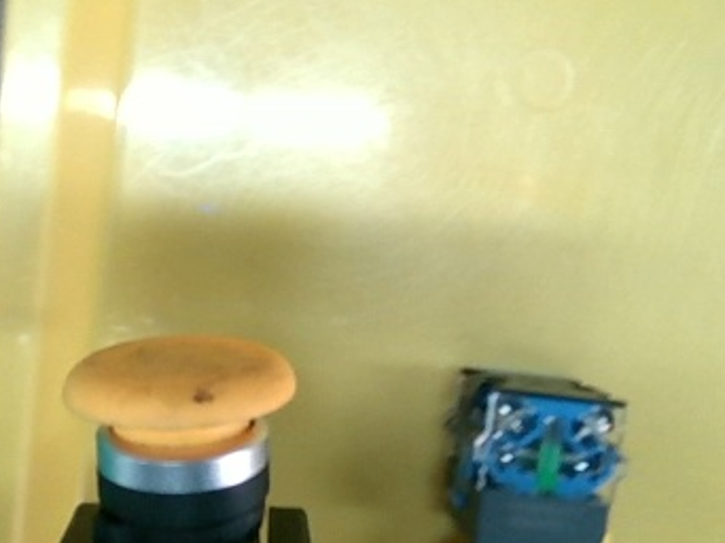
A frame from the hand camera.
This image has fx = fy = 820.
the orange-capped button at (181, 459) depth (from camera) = 13cm
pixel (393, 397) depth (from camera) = 23cm
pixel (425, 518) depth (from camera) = 23cm
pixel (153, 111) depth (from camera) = 21cm
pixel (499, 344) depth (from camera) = 23cm
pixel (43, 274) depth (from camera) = 18cm
